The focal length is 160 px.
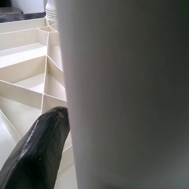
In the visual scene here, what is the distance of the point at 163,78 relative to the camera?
49 millimetres

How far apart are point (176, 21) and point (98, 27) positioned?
22mm

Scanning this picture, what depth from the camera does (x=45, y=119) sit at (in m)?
0.072

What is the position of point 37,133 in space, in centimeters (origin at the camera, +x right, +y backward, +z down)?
(-2.3, -6.5, 1.6)

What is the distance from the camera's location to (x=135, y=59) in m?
0.048

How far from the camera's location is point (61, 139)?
7.4 cm

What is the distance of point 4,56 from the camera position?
0.288 m

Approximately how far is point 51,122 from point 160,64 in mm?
50

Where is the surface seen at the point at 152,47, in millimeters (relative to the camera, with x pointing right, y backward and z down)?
(17, -46, -14)

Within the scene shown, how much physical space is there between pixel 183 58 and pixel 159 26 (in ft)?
0.038

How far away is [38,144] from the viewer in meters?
0.061

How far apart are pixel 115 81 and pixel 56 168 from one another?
4.6 cm

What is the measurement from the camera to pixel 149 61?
47 mm

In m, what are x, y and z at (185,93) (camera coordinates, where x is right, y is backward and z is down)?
(0.029, -0.050, 0.000)

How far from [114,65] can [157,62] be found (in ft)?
0.042

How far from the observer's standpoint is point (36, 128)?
0.223 ft

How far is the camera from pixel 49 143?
0.213 feet
